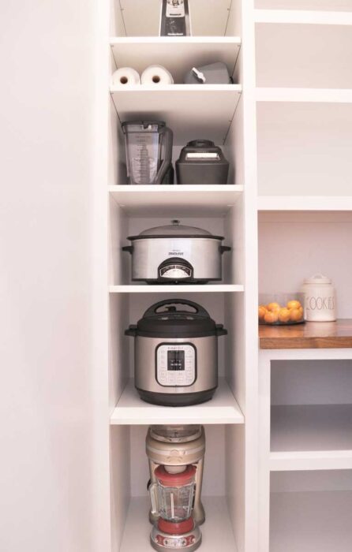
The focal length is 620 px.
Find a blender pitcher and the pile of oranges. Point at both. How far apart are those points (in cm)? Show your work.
Blender pitcher: pixel (147, 151), depth ~ 212.5 cm
Pile of oranges: pixel (281, 313), depth ~ 227.8 cm
Offset across the image ~ 74.1 cm
Depth offset = 227.8 - 212.5 = 15.3 cm
Straight-line distance = sqrt(offset across the image**2 + depth offset**2) = sqrt(74.1**2 + 15.3**2) = 75.7 cm
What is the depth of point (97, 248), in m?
1.974
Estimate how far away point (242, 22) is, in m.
2.000
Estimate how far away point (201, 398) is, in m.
2.087
